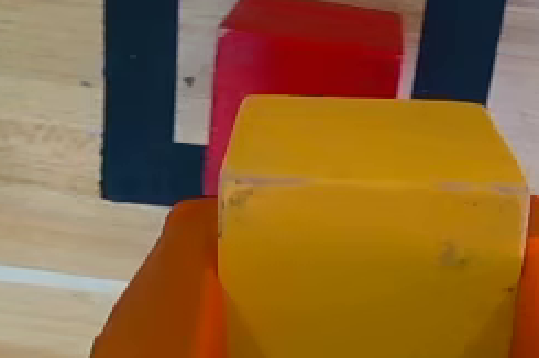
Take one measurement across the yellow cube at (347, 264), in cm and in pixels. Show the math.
Physical span ~ 4.3 cm
Edges: (219, 260), (518, 270)
Apparent span = sqrt((518 - 219)**2 + (270 - 260)**2) = 299 px
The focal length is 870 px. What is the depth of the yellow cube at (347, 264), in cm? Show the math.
Distance = focal length * physical span / apparent span = 870 * 4.3 / 299 = 12.5 cm
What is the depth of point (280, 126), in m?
0.135
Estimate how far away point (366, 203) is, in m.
0.121
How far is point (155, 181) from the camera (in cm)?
24.1
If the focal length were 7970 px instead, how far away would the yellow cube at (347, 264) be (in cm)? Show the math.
Distance = focal length * physical span / apparent span = 7970 * 4.3 / 299 = 114.6 cm
